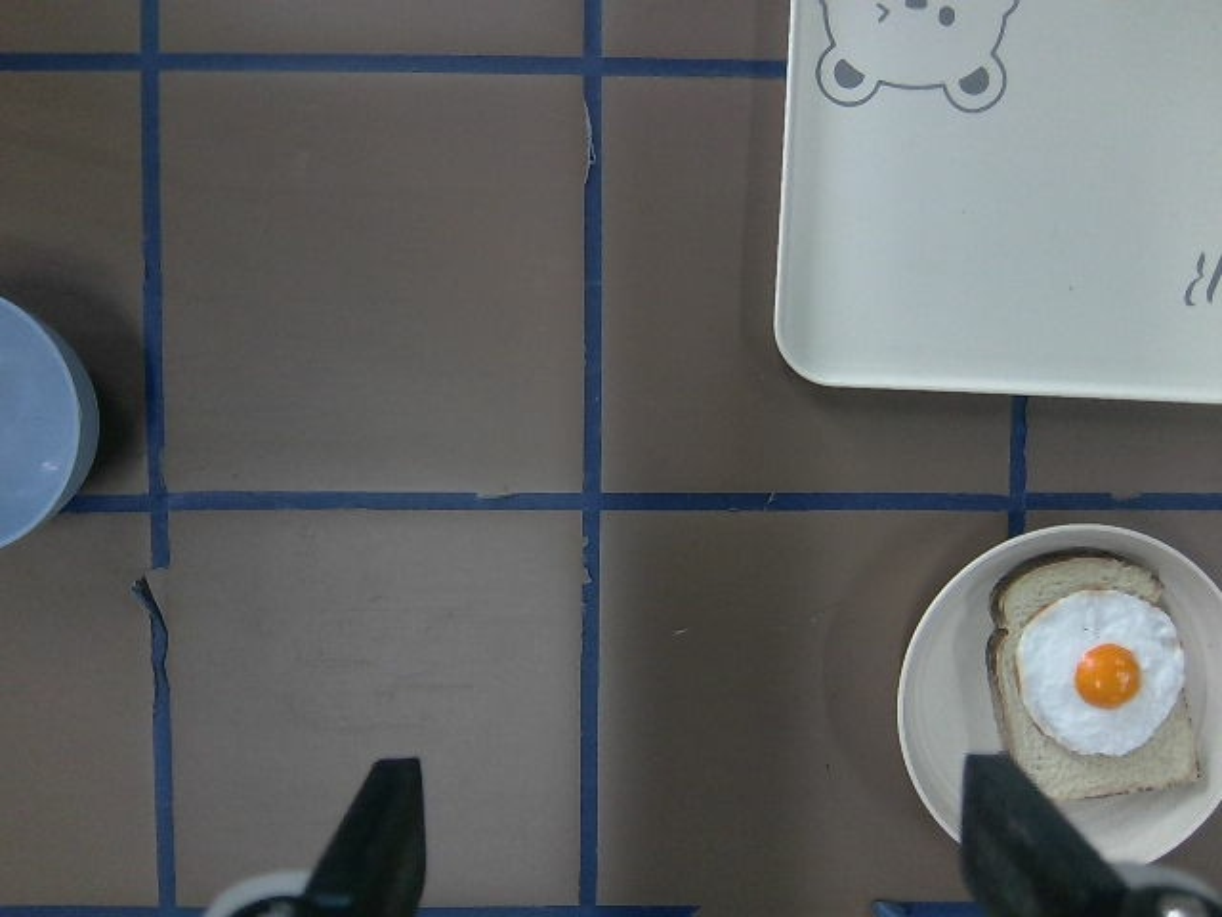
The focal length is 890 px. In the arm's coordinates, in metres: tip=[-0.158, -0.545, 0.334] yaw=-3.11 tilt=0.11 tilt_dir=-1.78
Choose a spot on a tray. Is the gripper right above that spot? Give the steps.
Tray: pixel (1003, 176)
Where the gripper would land: (628, 560)
Offset right in the picture ≈ 0.211 m
Offset up in the picture ≈ 0.207 m
Picture right, in the arm's axes = (cos(yaw), sin(yaw)) = (cos(-3.11), sin(-3.11)) = (-1.000, -0.032)
Picture up, in the arm's axes = (-sin(yaw), cos(yaw)) = (0.032, -1.000)
Move = offset right * picture right + offset up * picture up = 0.211 * (-1.000, -0.032) + 0.207 * (0.032, -1.000) = (-0.204, -0.214) m
Goal = tip + move = (-0.158, -0.545) + (-0.204, -0.214) = (-0.362, -0.759) m
Distance to move = sqrt((-0.204)^2 + (-0.214)^2) = 0.296 m
Lined up (within 0.02 m)? 0.296 >= 0.02, so no
